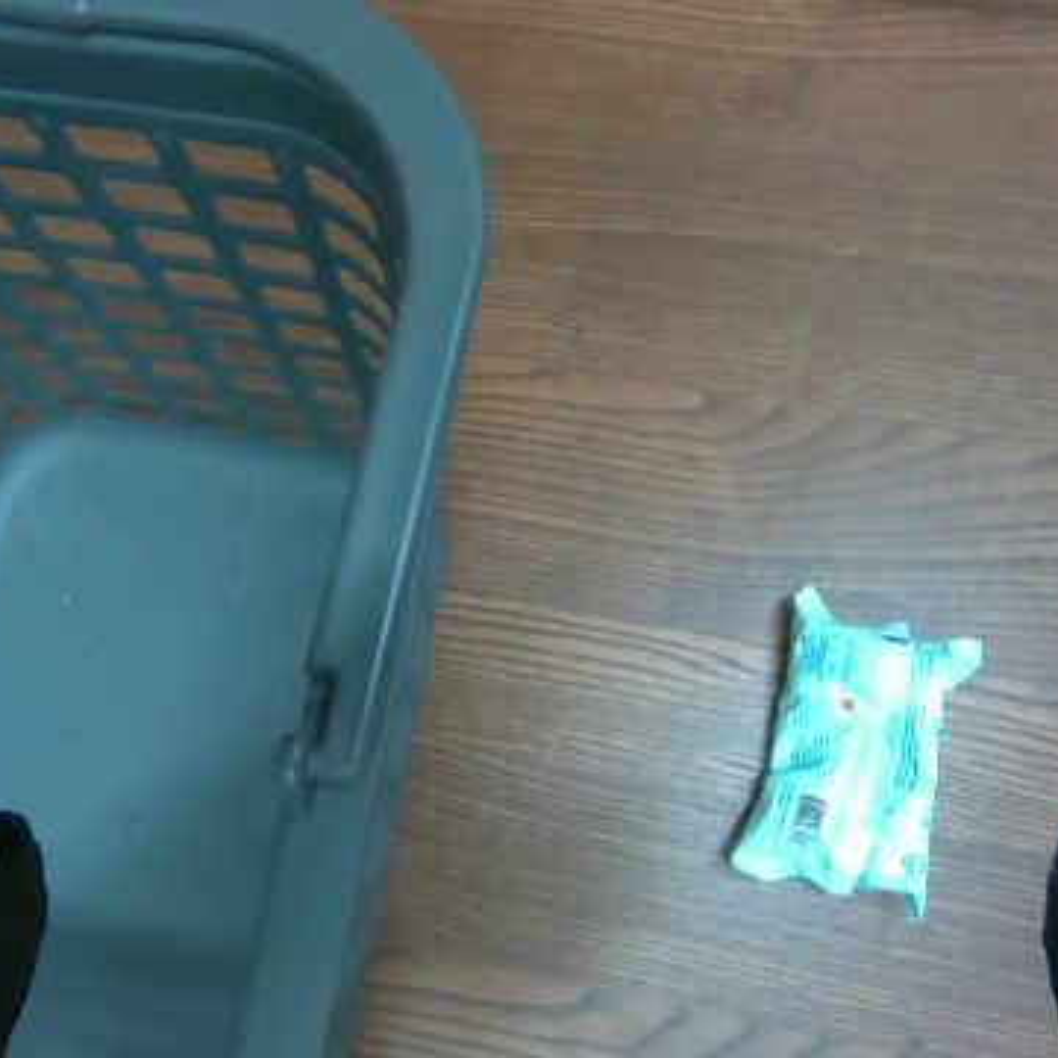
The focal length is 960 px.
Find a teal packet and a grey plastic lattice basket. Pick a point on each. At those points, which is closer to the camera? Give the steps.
Teal packet: pixel (839, 827), depth ≈ 39.8 cm
Grey plastic lattice basket: pixel (36, 254), depth ≈ 32.0 cm
Compare the depths: 32.0 < 39.8
Closer to the camera: grey plastic lattice basket
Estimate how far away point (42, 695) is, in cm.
43.3
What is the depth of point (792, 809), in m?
0.41
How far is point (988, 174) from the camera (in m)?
0.51
